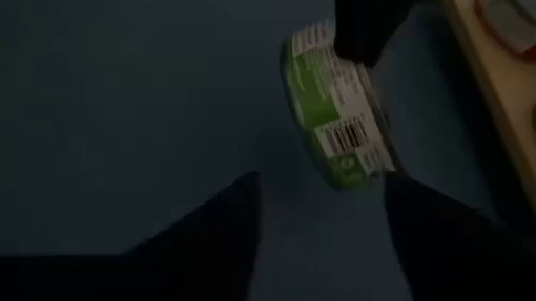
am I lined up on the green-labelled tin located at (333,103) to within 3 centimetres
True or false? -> True.
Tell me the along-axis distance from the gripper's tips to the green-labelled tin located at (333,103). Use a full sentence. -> Only counting the approach direction, the green-labelled tin located at (333,103) is forward of the fingertip plane by 2.7 centimetres.
